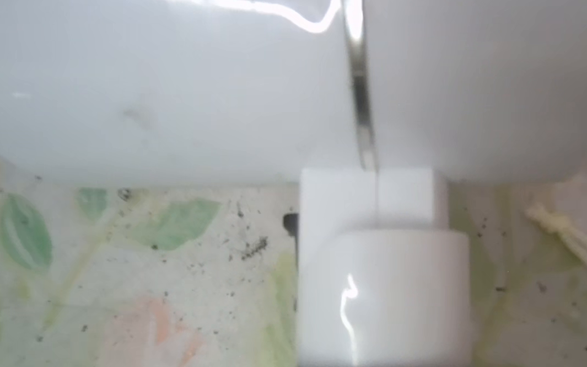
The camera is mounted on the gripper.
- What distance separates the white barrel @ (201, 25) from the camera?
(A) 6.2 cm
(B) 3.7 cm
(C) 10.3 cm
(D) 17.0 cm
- A
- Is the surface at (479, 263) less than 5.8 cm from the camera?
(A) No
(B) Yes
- A
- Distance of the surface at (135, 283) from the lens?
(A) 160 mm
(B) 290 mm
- A
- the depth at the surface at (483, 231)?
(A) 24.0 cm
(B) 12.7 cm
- B
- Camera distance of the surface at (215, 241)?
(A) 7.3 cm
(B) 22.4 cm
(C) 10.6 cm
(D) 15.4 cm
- D
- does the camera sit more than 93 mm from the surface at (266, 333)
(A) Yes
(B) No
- A
